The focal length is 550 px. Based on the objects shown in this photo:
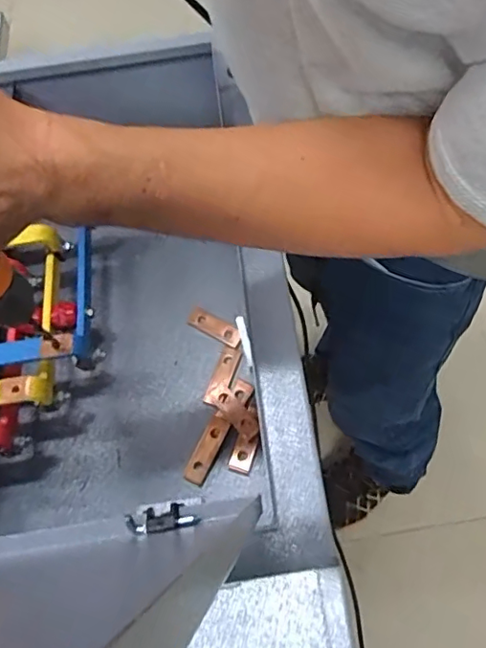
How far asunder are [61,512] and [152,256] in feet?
0.90

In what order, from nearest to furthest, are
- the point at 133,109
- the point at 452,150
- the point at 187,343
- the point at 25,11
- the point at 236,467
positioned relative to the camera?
the point at 452,150 < the point at 236,467 < the point at 187,343 < the point at 133,109 < the point at 25,11

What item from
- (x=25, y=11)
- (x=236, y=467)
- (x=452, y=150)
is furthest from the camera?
(x=25, y=11)

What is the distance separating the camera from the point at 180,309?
1.926 ft

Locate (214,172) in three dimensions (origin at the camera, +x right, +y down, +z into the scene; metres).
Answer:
(-0.014, -0.075, 0.268)

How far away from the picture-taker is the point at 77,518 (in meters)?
0.51

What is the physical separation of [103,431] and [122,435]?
0.77 inches

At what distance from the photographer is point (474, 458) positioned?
1.26 metres

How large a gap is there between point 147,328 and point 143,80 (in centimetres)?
34.3

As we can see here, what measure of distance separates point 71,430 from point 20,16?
6.263 ft

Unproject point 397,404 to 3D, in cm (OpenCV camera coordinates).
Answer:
(17.7, 9.0, 63.0)

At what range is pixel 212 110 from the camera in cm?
69.6

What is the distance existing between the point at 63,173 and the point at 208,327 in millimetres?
326

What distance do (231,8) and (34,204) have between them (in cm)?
15.8

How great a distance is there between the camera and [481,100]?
0.21m

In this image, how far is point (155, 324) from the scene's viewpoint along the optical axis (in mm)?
586

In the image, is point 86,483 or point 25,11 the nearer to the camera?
point 86,483

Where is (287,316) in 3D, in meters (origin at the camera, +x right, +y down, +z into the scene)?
(0.034, -0.007, 0.409)

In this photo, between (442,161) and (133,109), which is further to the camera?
(133,109)

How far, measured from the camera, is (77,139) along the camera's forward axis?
0.26 meters

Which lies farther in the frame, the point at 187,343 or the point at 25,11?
the point at 25,11

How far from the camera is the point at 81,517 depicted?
51.1 cm

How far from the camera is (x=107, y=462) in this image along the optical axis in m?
0.53
